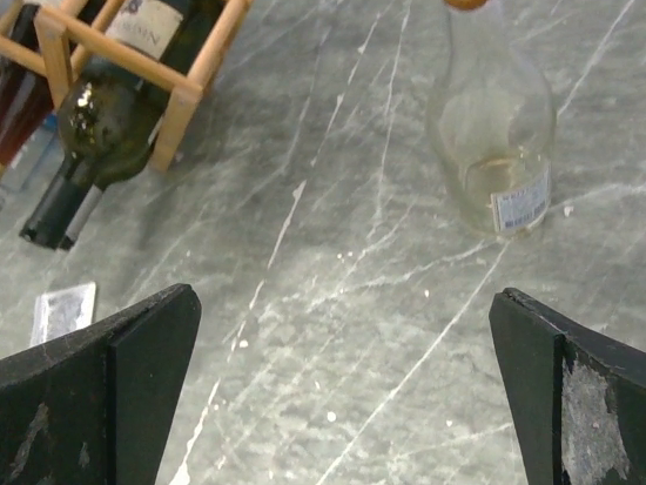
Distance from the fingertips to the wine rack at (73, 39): 360 mm.
